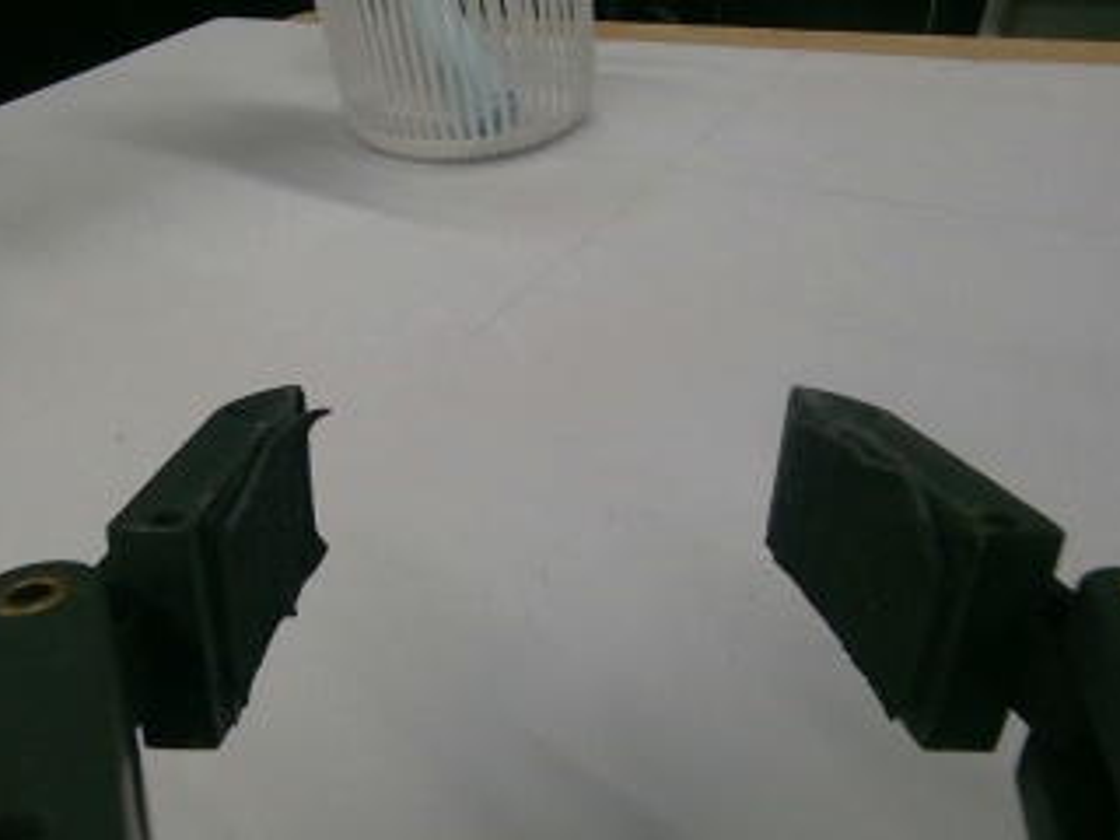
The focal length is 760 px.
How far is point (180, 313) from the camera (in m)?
0.280
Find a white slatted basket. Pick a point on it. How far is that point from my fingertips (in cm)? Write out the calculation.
Where the fingertips would meet: pixel (541, 478), depth ≈ 11.2 cm
White slatted basket: pixel (463, 71), depth ≈ 31.6 cm
Ahead = object depth - fingertip depth = 31.6 - 11.2 = 20.4 cm
Right of the fingertips ≈ -1.6 cm
Down from the fingertips ≈ -15.5 cm
Straight-line distance = √(ahead² + right² + down²) = √(20.4² + (-1.6)² + (-15.5)²) = 25.7 cm
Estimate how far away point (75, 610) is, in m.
0.066
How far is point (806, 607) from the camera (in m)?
0.157
